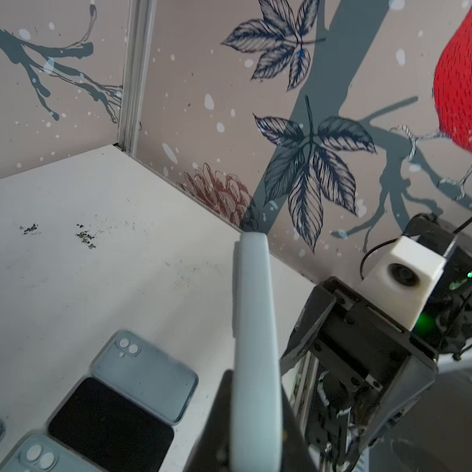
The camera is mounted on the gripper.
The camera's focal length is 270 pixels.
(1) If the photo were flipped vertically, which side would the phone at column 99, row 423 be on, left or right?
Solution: left
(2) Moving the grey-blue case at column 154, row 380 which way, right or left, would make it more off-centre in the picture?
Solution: left
